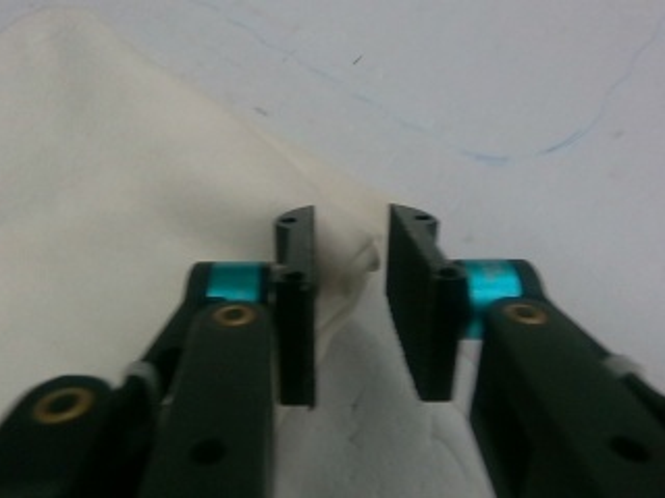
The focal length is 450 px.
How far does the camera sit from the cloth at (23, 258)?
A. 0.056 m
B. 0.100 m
B

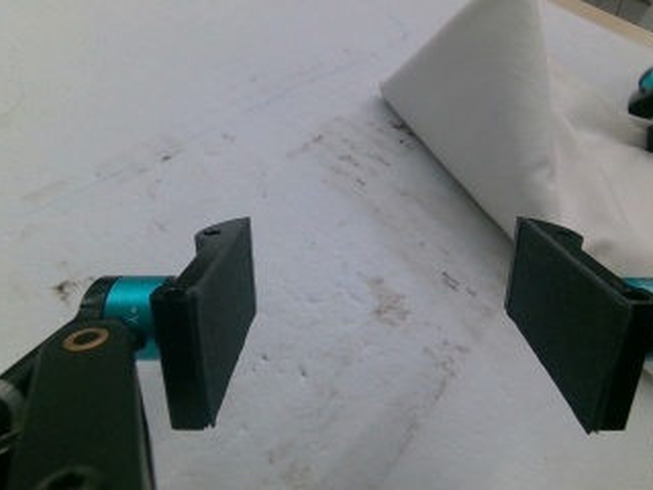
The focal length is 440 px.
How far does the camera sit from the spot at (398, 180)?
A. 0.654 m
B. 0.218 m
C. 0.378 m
B

